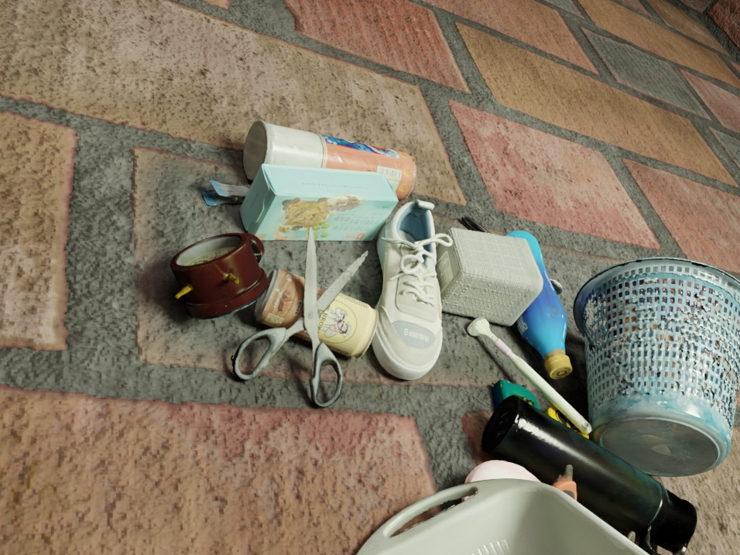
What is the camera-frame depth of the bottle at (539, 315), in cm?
93.1
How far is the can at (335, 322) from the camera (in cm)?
72.5
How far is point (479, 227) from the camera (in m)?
1.02
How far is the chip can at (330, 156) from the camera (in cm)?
90.2
